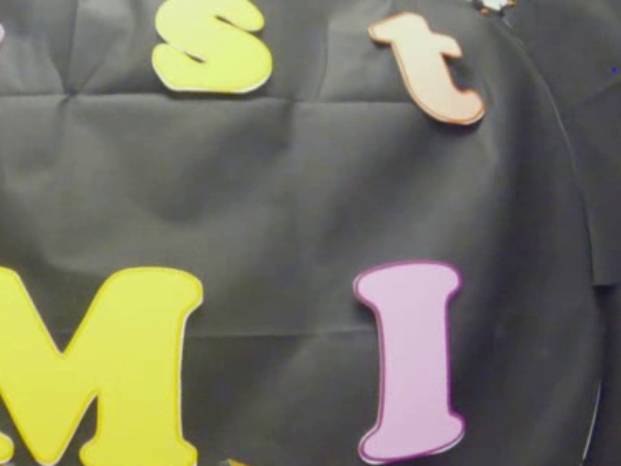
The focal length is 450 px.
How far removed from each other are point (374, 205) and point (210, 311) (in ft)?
0.951

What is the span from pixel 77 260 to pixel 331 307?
334 mm

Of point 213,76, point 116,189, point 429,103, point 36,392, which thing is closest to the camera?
point 36,392

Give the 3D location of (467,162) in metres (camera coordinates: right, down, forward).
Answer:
(0.276, -0.132, 0.694)

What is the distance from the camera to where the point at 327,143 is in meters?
0.655

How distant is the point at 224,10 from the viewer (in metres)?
0.696

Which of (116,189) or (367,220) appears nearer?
(116,189)

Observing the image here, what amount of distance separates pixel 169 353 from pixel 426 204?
17.34 inches

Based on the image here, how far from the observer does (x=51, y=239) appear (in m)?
0.475

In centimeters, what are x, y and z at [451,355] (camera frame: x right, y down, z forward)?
(21.5, 18.0, 58.1)

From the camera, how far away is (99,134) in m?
0.554

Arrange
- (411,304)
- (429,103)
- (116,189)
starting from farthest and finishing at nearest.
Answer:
1. (429,103)
2. (411,304)
3. (116,189)

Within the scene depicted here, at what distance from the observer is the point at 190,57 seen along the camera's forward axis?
2.118 feet

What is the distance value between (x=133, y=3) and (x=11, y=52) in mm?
247

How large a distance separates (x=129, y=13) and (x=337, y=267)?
1.953 ft

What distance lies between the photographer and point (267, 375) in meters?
0.518

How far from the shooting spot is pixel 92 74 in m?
0.583

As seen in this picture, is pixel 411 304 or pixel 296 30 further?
pixel 296 30

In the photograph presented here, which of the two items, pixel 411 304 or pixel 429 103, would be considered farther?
pixel 429 103

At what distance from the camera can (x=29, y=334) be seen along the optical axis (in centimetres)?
42.8

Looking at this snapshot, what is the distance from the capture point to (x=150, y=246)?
1.710 ft

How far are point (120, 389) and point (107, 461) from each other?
0.360ft

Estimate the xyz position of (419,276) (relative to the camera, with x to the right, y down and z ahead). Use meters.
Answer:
(0.158, 0.063, 0.603)
